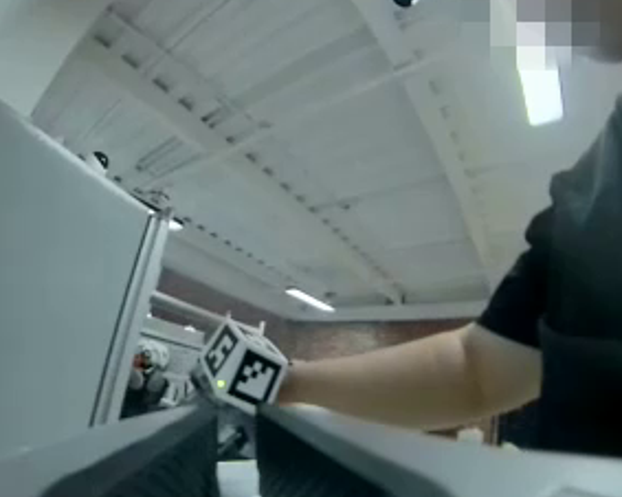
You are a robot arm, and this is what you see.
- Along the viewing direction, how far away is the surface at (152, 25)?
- ~160 centimeters
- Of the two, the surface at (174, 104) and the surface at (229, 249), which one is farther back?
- The surface at (229, 249)
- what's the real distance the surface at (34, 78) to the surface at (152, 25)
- ~101 centimeters
